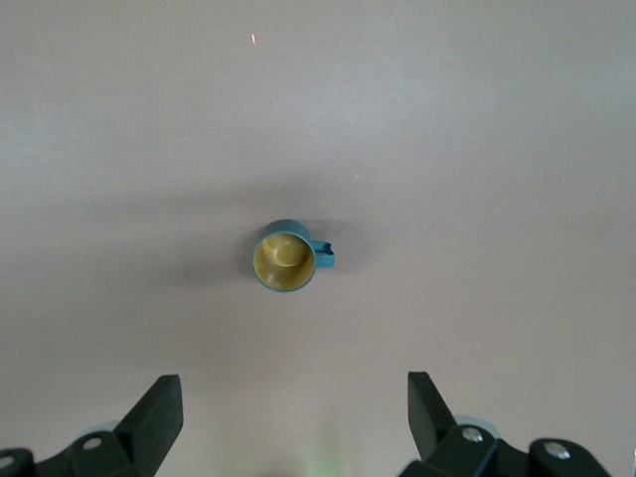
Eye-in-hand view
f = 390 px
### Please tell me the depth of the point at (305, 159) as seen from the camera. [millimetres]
Maybe 548 mm.

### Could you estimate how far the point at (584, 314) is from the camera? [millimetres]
Looks like 625 mm.

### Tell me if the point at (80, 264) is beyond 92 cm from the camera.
Nope.

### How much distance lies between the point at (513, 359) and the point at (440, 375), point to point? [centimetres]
Looks like 12.5 cm.

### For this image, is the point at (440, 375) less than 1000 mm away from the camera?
Yep.

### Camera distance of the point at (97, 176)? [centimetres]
Roughly 54.3 cm from the viewpoint.

